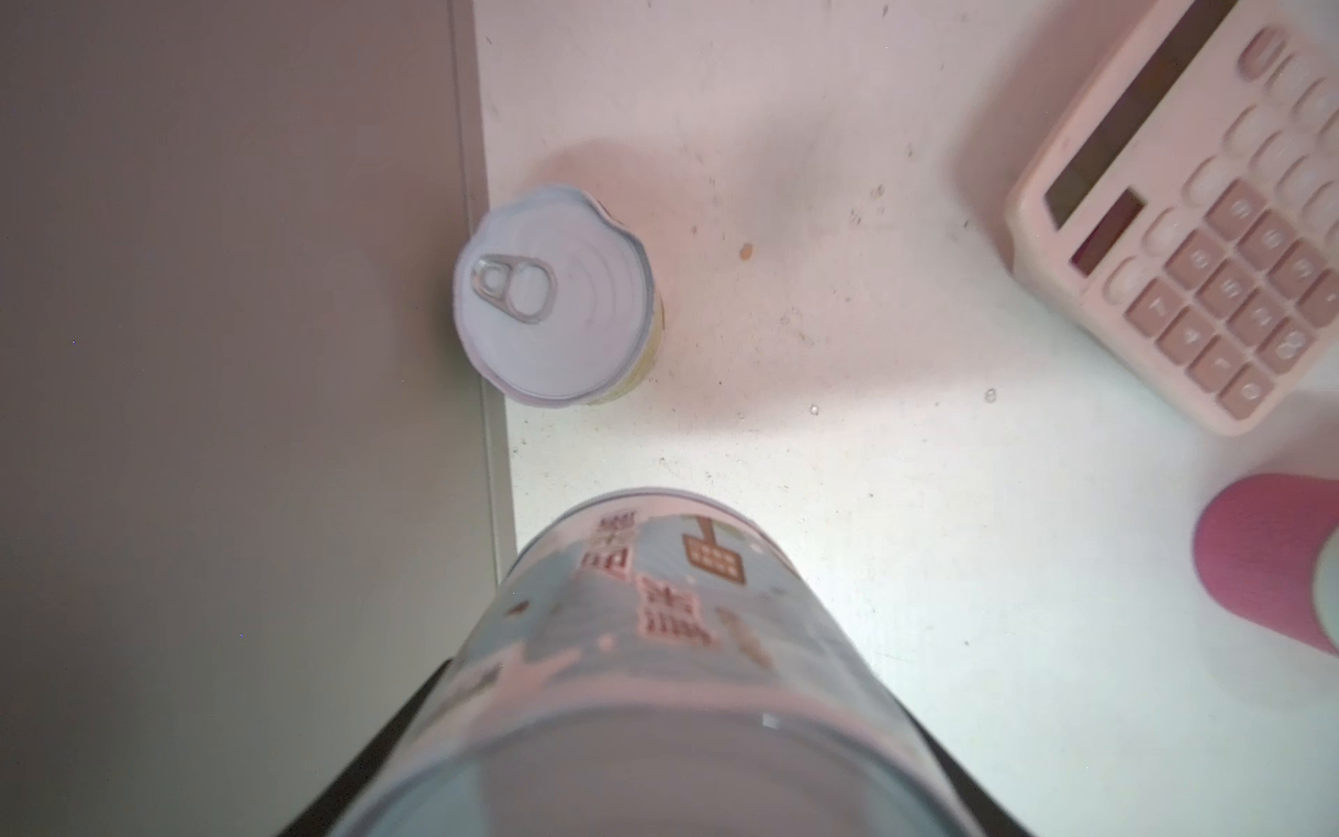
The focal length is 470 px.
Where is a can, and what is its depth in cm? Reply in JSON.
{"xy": [555, 300], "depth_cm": 17.3}
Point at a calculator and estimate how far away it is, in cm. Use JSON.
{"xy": [1174, 207], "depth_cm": 17.9}
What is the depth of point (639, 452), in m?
0.23
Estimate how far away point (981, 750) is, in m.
0.22
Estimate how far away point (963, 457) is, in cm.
21.5
